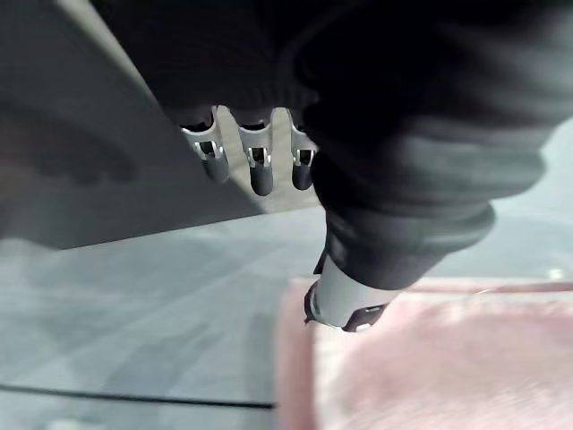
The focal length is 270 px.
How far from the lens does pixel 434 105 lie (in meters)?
0.052

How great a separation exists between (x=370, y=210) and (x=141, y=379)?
33.2 cm

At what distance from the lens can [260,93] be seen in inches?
2.93

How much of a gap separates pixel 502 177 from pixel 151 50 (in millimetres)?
89

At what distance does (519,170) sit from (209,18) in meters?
0.078

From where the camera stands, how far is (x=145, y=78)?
0.076 metres

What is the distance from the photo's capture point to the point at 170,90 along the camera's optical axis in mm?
78

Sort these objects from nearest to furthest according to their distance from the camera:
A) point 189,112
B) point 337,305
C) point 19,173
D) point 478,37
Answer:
point 478,37, point 189,112, point 337,305, point 19,173

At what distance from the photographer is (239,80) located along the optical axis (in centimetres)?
7.2

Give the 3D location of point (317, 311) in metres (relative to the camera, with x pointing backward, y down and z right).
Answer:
(-0.140, 0.045, 0.012)

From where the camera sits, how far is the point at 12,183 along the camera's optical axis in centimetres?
28.7

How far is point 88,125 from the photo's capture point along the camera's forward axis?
218 millimetres

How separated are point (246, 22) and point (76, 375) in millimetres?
414

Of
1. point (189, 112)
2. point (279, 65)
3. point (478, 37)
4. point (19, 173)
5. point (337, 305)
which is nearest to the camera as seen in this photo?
point (478, 37)

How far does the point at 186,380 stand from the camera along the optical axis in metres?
0.278

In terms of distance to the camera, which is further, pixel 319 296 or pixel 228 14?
pixel 319 296

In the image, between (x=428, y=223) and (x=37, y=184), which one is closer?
(x=428, y=223)

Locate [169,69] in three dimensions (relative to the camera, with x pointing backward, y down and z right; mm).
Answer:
(-73, -41, -34)

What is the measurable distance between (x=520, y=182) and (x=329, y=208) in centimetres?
4.6

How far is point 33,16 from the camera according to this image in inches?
5.62

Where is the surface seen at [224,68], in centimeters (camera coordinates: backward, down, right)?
(-7.1, -4.1, -1.8)

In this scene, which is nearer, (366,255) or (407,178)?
(407,178)

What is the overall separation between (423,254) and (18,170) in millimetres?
370
